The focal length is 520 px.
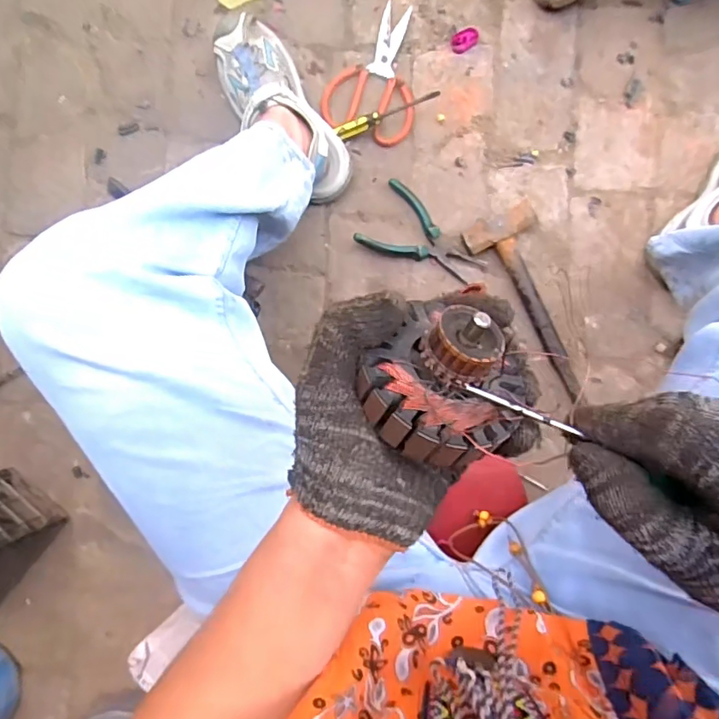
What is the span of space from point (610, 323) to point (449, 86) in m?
0.415

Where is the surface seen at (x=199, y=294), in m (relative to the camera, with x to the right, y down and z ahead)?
(-0.123, -0.050, 0.401)

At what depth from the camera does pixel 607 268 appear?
75.4cm

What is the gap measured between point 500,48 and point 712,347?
0.562 meters

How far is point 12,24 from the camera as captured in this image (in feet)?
2.443

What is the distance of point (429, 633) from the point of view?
352mm

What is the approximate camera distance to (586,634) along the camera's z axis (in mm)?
355

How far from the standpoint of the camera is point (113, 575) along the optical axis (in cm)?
78.3

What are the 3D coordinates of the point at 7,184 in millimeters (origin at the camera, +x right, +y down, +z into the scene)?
(-504, -251, 747)

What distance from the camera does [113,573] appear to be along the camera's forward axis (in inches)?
30.83

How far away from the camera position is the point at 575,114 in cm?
75.0

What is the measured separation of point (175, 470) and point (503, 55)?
72.8 centimetres

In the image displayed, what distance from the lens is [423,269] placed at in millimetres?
745

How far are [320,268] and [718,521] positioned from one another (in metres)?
0.620

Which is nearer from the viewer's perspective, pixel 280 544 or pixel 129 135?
pixel 280 544

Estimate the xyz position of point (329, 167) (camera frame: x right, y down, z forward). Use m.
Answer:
(-0.041, -0.262, 0.713)

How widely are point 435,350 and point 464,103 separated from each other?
66.5 centimetres

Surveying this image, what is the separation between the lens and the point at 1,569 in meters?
0.675

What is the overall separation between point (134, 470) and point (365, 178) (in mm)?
537

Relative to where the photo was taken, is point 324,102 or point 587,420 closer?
point 587,420

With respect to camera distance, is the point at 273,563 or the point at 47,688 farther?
the point at 47,688
